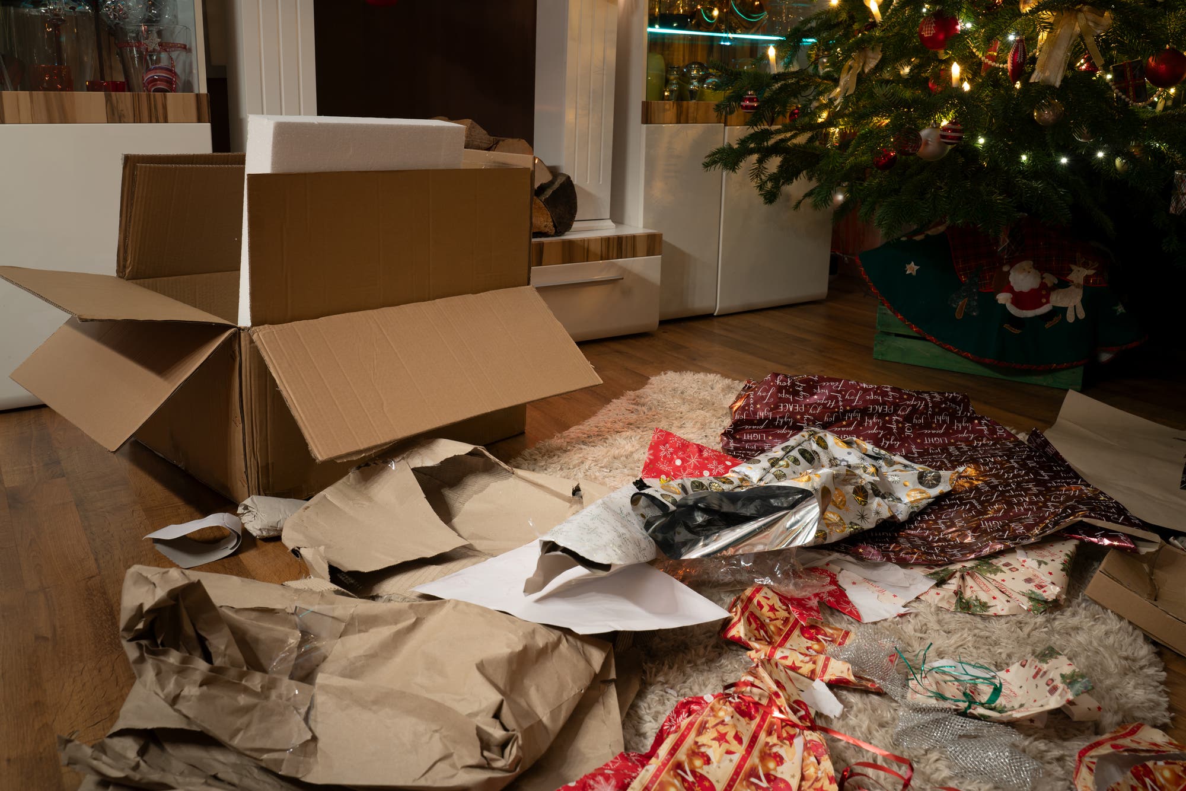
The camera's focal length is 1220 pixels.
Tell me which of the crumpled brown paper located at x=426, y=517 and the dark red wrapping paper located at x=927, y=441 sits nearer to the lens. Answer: The crumpled brown paper
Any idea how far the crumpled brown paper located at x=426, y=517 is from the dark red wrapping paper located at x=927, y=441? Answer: 0.959 meters
